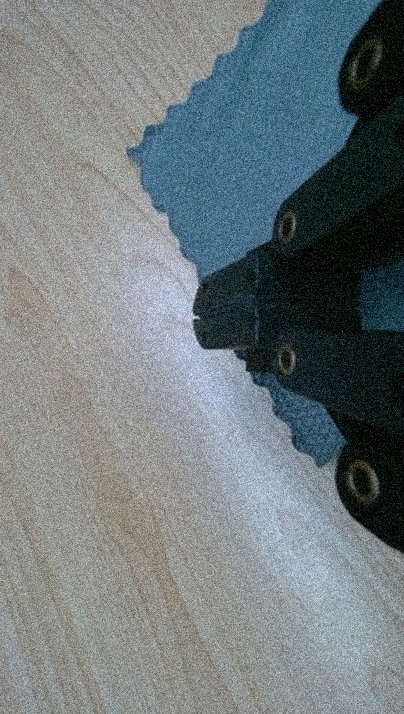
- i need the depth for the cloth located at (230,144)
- 15.2 cm
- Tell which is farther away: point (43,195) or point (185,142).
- Point (43,195)
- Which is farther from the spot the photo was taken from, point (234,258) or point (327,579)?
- Point (234,258)
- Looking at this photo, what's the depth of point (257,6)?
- 15.2 cm
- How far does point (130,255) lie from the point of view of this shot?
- 16.8 cm
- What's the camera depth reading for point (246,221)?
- 14.6 cm
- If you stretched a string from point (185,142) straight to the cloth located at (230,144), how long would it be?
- 2.2 cm
